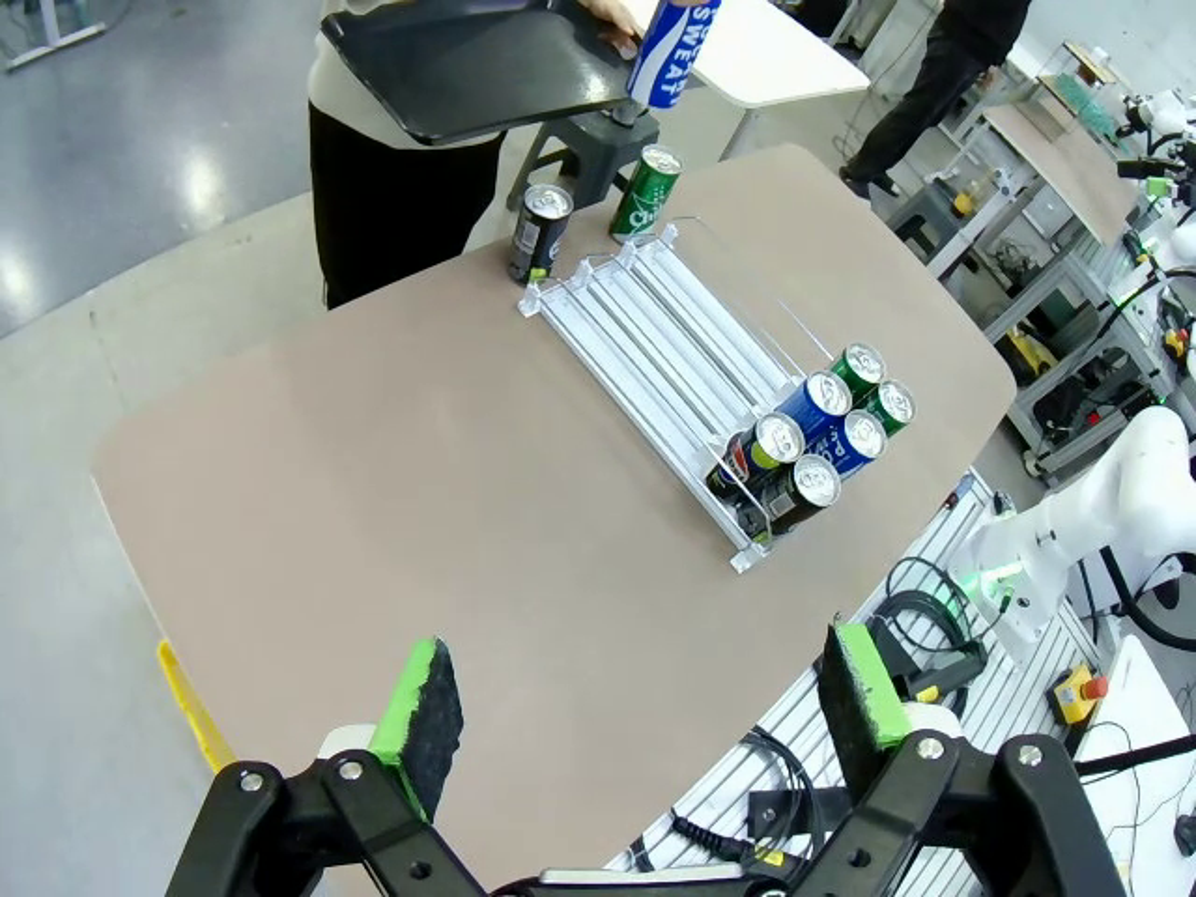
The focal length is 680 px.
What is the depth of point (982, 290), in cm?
268.5
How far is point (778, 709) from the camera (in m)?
0.781
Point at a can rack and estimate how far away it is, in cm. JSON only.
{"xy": [675, 350], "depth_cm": 77.4}
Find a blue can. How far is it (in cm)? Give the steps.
Position in the image: (819, 402)
Edges: (801, 385), (836, 421)
Span in the image = √((836 − 801)² + (421 − 385)²) = 50 px
True span ≈ 4.9 cm
Depth = focal length × true span / span in the image = 680 × 4.9 / 50 = 66.6 cm
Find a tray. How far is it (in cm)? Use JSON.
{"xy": [458, 70], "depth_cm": 60.7}
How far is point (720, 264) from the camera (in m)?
0.873
